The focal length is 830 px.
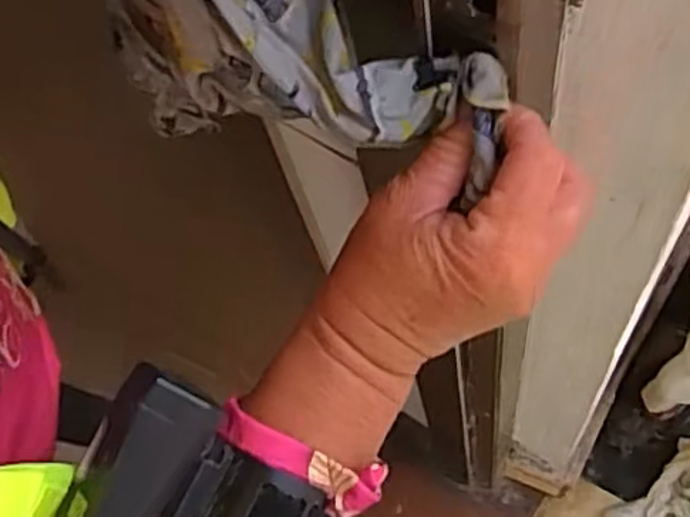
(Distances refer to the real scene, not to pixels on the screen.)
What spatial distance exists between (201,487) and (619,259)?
0.286 m

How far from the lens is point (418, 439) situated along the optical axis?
3.742 feet

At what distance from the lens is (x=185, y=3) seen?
0.295 m

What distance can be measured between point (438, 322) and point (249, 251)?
1.280 metres

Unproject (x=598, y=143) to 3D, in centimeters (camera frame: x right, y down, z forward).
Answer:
(12.4, -5.6, 39.5)

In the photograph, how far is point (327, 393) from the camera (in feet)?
1.049

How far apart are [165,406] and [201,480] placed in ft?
0.104

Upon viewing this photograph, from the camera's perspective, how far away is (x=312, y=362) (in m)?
0.323

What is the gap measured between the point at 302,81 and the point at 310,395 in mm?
117

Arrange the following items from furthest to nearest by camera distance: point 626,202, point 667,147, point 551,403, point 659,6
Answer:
point 551,403, point 626,202, point 667,147, point 659,6

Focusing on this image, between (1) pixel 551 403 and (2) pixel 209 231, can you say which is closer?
(1) pixel 551 403

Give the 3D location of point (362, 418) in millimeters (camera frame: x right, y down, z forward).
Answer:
(7, 63, 324)

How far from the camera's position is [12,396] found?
13.16 inches

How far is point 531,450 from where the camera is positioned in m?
1.018

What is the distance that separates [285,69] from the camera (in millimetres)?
303

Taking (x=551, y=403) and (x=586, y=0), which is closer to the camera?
(x=586, y=0)

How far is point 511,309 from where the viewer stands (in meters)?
0.313

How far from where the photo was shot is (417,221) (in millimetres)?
317

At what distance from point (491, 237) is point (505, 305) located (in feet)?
0.096

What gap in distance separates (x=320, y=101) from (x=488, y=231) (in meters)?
0.078

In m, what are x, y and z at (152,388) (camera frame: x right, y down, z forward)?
(-0.066, 0.046, 0.298)

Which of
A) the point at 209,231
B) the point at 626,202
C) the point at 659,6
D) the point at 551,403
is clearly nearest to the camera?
the point at 659,6

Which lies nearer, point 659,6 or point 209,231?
point 659,6
